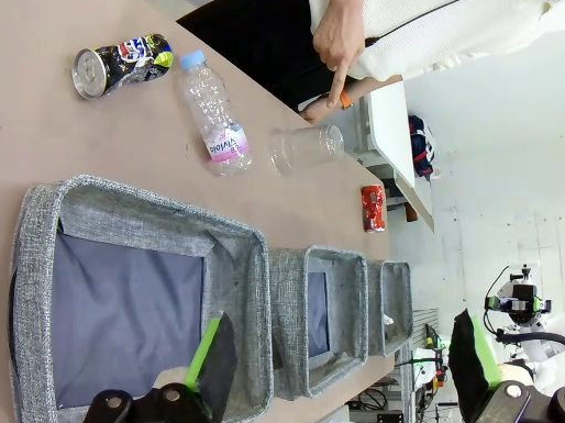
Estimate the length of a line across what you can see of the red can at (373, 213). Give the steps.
Physical size ≈ 12.2 cm
Opposite edges: (372, 185), (374, 230)
Size in the image = √((374 - 372)² + (230 - 185)²) = 45 px
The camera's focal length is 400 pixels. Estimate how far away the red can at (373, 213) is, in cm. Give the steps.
Depth = focal length × physical size / size in the image = 400 × 12.2 / 45 = 108.4 cm
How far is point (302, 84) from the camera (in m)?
0.86
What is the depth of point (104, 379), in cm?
32.1
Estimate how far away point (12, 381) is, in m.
0.23
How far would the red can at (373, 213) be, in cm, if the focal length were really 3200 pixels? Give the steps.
Depth = focal length × physical size / size in the image = 3200 × 12.2 / 45 = 867.6 cm
